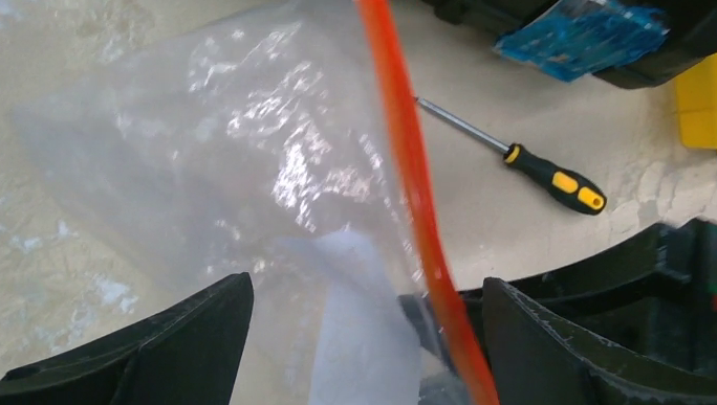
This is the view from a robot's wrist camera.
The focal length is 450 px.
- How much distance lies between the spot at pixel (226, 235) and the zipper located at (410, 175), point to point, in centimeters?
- 21.0 centimeters
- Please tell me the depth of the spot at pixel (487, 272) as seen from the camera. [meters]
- 0.394 meters
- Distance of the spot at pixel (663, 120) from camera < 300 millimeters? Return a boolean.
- False
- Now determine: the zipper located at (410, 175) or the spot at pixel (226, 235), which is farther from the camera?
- The spot at pixel (226, 235)
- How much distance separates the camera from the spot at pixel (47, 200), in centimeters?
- 32.0 centimeters
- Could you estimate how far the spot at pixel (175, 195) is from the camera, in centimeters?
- 33.6 centimeters
